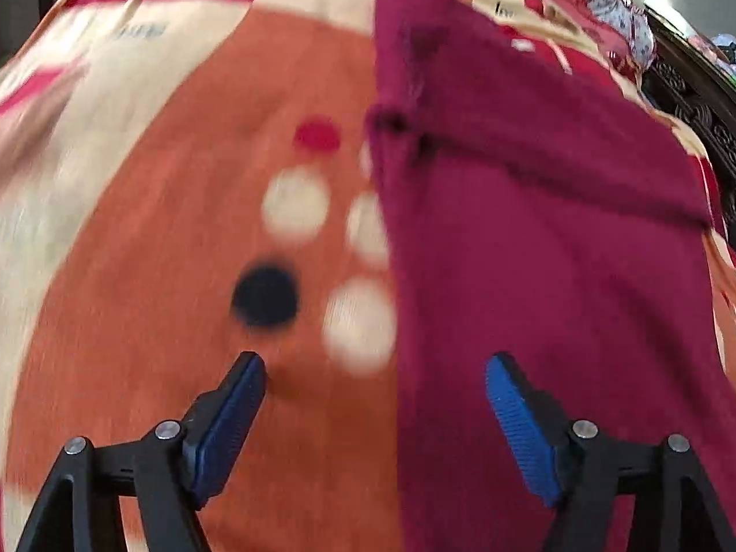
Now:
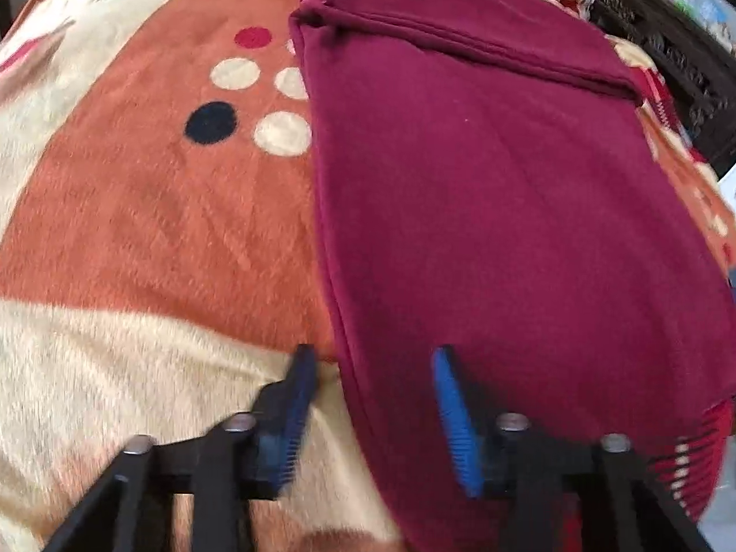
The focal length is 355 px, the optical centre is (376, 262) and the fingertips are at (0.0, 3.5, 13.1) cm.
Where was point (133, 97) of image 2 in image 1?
[156, 232]
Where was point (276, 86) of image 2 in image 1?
[350, 231]
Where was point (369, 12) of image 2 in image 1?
[462, 122]
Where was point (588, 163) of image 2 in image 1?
[655, 329]
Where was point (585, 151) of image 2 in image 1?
[655, 313]
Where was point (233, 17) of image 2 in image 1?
[291, 96]
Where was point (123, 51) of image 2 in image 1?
[143, 140]
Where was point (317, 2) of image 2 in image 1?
[404, 99]
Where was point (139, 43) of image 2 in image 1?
[166, 130]
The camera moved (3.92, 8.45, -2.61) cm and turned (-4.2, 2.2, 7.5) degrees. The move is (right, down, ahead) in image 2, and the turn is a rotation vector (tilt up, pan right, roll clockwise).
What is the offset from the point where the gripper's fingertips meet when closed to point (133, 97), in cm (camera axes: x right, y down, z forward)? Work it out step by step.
In image 1: (156, 232)
Lens distortion: too large to triangulate
Estimated depth ≈ 15.1 cm
Right of the camera ≈ -13.9 cm
Down from the camera ≈ -9.4 cm
Offset = (right, down, depth) - fingertips = (-13.9, -9.4, 15.1) - (0.0, 3.5, 13.1) = (-13.9, -12.9, 2.0) cm
If I closed now, would that point be between the fingertips? no
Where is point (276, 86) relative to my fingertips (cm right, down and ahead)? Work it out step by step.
In image 1: (350, 231)
Lens distortion: too large to triangulate
Estimated depth ≈ 19.1 cm
Right of the camera ≈ -6.1 cm
Down from the camera ≈ -10.7 cm
Offset = (right, down, depth) - fingertips = (-6.1, -10.7, 19.1) - (0.0, 3.5, 13.1) = (-6.1, -14.2, 6.0) cm
If I closed now, would that point be between the fingertips? no
